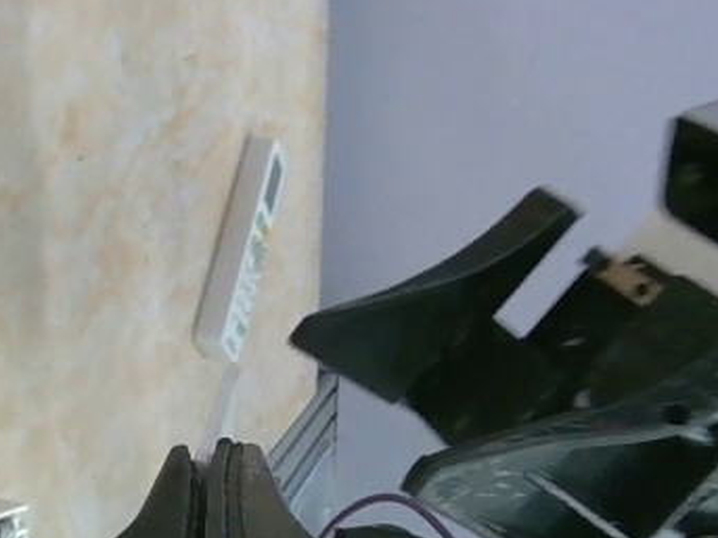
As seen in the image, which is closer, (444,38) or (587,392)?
(587,392)

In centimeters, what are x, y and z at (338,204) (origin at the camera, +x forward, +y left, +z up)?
(86.8, 2.3, 6.0)

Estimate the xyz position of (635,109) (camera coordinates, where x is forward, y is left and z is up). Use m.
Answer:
(0.797, -0.222, 0.128)

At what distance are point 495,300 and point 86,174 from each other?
0.185 meters

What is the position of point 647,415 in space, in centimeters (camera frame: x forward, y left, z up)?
(27.8, -8.3, -4.4)

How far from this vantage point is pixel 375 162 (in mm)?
853

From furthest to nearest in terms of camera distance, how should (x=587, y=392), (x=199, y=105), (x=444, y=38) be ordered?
(x=444, y=38) > (x=199, y=105) > (x=587, y=392)

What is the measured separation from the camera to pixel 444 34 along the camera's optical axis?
81.6 centimetres

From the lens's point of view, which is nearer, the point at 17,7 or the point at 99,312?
the point at 17,7

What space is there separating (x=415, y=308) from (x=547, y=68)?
1.699 ft

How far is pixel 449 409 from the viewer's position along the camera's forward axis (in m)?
0.356

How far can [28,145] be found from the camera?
1.143ft

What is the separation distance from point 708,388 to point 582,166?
0.552 metres

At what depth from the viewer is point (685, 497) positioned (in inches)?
11.28

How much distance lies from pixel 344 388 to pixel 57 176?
58.2 centimetres

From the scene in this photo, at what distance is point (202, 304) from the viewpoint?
543mm

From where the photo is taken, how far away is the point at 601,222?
32.40 inches

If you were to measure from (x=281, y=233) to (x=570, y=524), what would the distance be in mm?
434

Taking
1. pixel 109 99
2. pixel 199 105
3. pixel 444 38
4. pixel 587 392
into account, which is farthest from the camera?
pixel 444 38

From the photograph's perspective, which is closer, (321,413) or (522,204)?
(522,204)

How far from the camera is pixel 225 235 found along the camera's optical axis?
0.565 m

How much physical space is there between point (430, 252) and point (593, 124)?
175mm

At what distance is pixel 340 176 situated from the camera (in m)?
0.863
